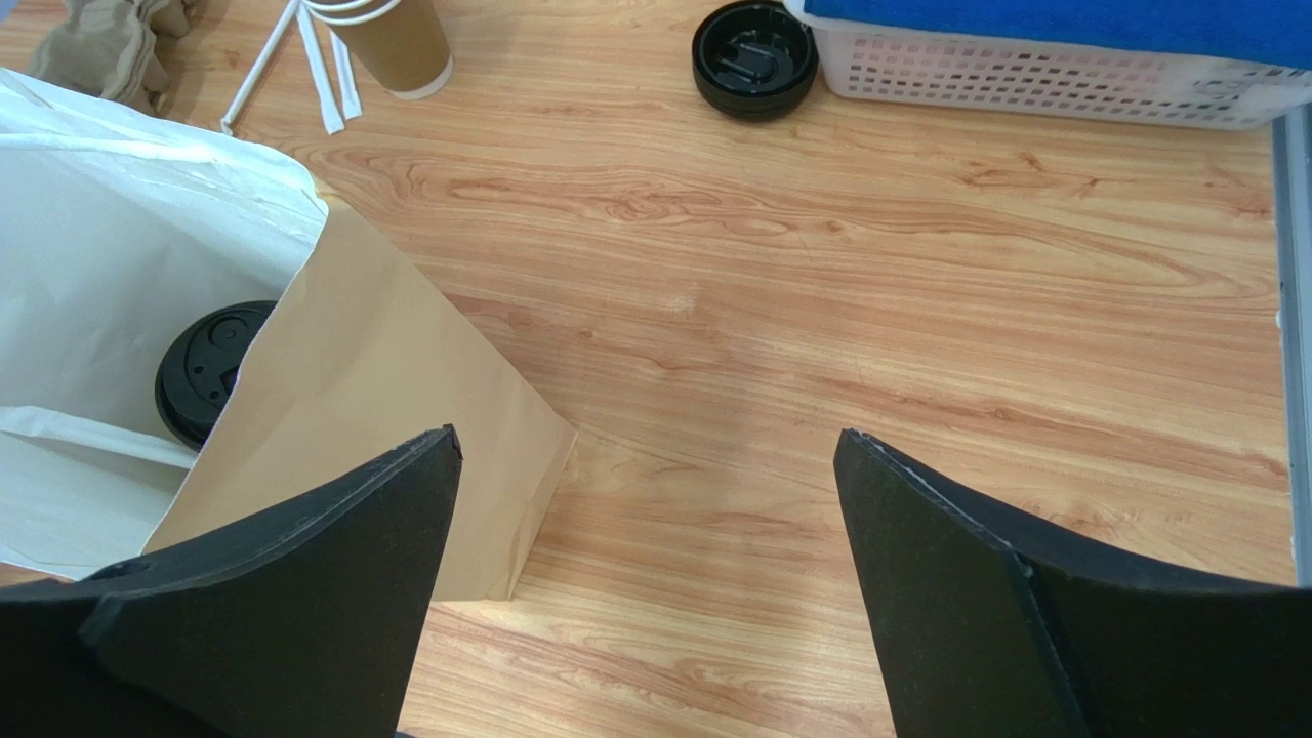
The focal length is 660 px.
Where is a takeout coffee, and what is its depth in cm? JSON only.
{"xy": [208, 369], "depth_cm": 32.9}
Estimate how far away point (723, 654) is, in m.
0.37
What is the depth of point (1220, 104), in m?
0.40
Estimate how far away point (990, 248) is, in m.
0.43
